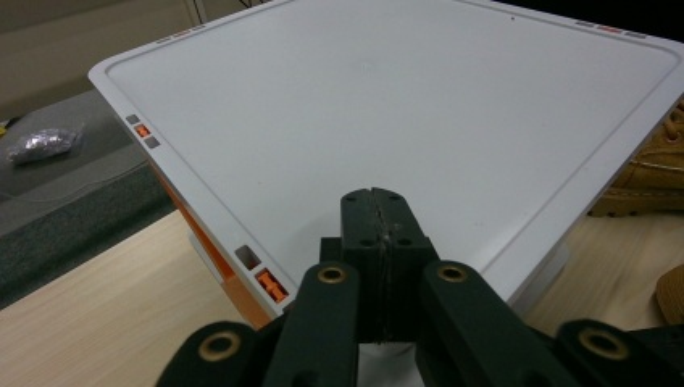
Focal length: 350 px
**Farther one, the spot at column 13, row 165 or the flat lid seen at column 404, row 113? Answer in a sentence.**
The spot at column 13, row 165 lies farther out.

**is the spot at column 212, row 73 closer than 25 cm to the camera
Return a boolean.**
True

**how far away is the spot at column 523, row 73 from the camera in this shot
Tell me briefly.**
Approximately 17.8 cm.

**Depth to the spot at column 652, row 92, please. Tell me briefly.**
Approximately 15.3 cm.

**what depth is the spot at column 29, row 158 at
Tell me briefly.**
Depth: 145.7 cm.

**Need the closer of the spot at column 207, row 100 and the spot at column 60, row 110 to the camera. Tell me briefly.**
Going with the spot at column 207, row 100.

